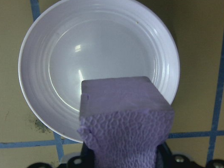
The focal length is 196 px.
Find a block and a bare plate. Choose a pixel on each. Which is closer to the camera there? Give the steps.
Block: at (125, 131), depth: about 12.2 cm
Bare plate: at (97, 46), depth: about 25.2 cm
Comparison: 12.2 < 25.2
Closer to the camera: block
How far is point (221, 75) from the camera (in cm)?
27.0
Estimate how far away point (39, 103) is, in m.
0.261
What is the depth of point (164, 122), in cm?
12.1
